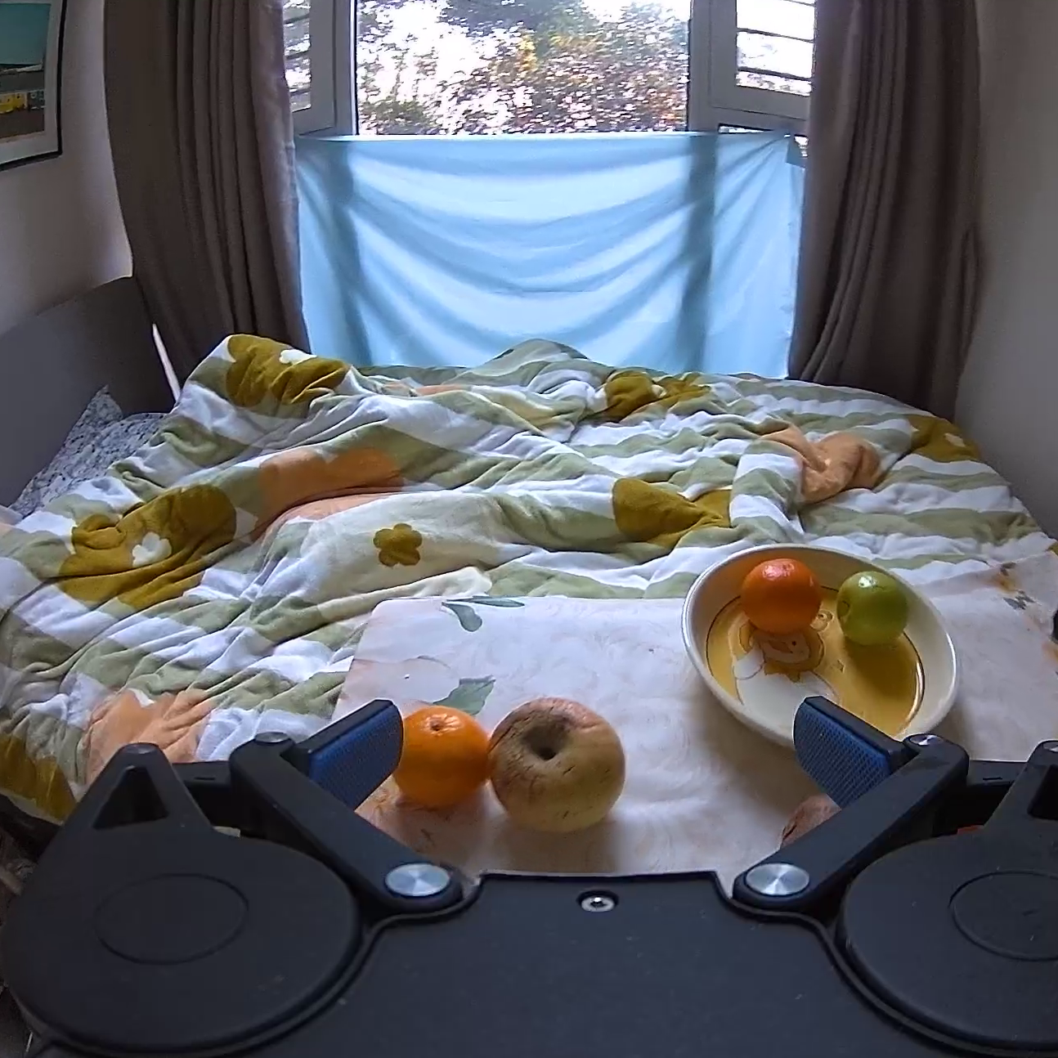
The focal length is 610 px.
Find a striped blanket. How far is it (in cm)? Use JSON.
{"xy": [190, 602], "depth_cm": 70.9}
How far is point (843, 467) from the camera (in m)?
0.952
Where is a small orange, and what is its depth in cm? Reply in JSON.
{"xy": [444, 746], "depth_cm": 29.5}
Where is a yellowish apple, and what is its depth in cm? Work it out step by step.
Location: (553, 753)
Opposite edges: (489, 764), (624, 764)
Size in pixels = 624 − 489 = 135 px
Physical size ≈ 6.6 cm
Distance = focal length × physical size ÷ size in pixels = 610 × 6.6 ÷ 135 = 29.8 cm
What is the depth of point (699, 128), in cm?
118.0
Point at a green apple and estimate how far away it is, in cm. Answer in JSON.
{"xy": [871, 598], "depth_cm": 37.9}
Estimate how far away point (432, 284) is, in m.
1.389
